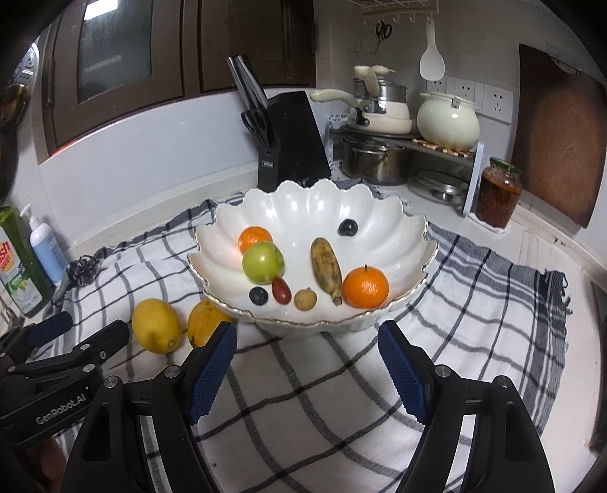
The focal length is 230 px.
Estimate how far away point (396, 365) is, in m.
0.086
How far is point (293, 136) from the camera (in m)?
0.444
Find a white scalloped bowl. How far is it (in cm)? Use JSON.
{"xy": [390, 242], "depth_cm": 30.9}
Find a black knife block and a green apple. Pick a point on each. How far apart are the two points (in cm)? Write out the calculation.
Black knife block: at (296, 156), depth ~ 47.4 cm
Green apple: at (262, 261), depth ~ 25.1 cm
Difference in the image plane ~ 22.8 cm
Depth difference = 47.4 - 25.1 = 22.3 cm
Straight-line distance = sqrt(difference in the image plane**2 + depth difference**2) = sqrt(22.8**2 + 22.3**2) = 31.9 cm
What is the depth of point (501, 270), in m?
0.283
